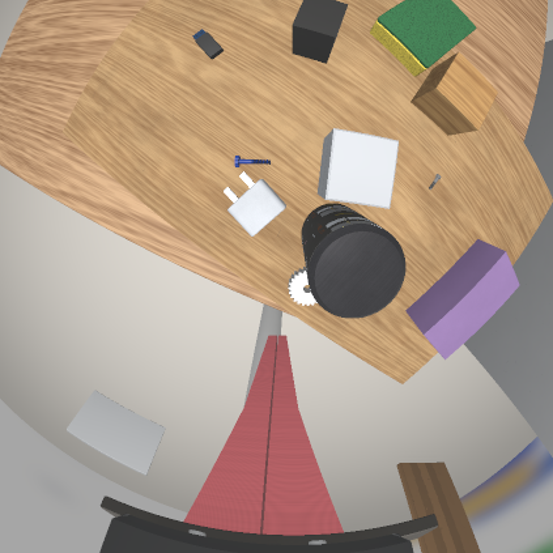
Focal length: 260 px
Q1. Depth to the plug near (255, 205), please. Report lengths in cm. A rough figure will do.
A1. 24

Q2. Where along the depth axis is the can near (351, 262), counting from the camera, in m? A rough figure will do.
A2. 0.16

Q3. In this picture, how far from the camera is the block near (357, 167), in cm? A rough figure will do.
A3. 18

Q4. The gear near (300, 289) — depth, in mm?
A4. 284

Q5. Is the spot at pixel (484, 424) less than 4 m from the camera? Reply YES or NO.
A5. YES

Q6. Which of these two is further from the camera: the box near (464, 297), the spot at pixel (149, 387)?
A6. spot at pixel (149, 387)

